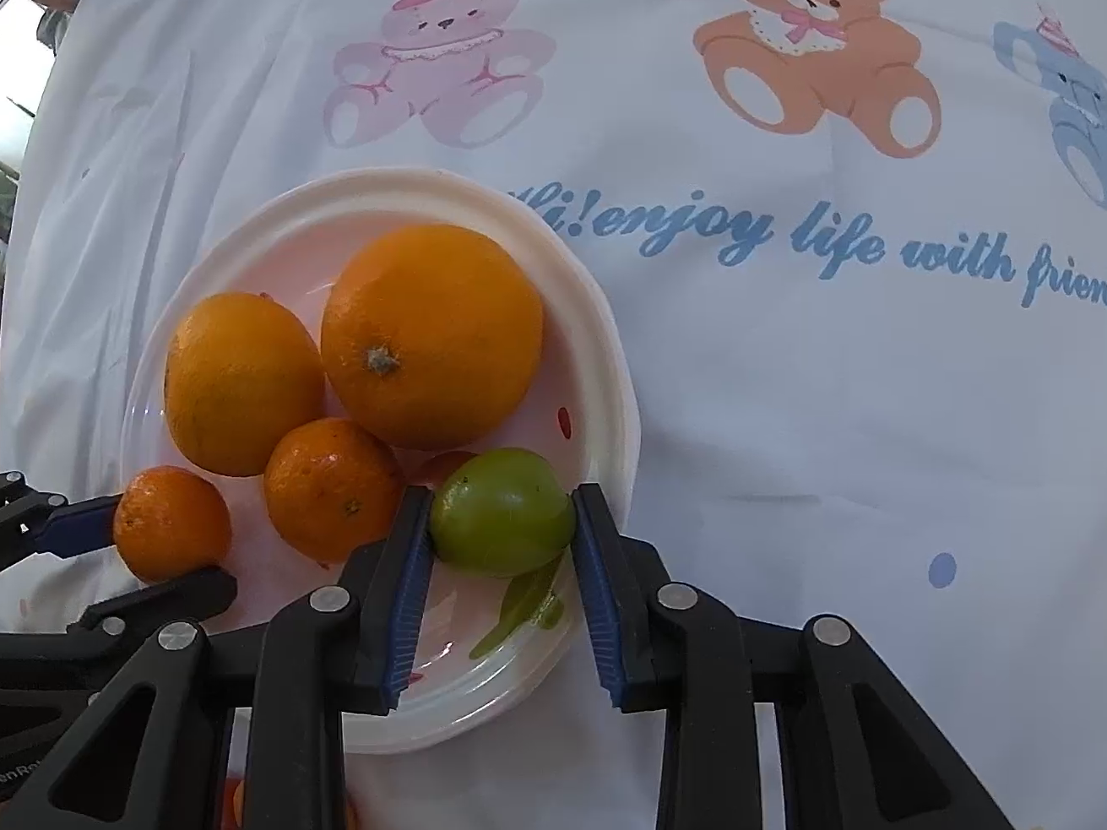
Scanning the photo bottom row first and moving up, which gets encountered later, the orange near (431, 323) or the green fruit near (501, 518)?
a: the orange
b: the green fruit
a
Suppose the image is mirrored top-to-bottom; is the green fruit near (501, 518) then positioned higher in it than the orange near (431, 323)?
a: yes
b: no
a
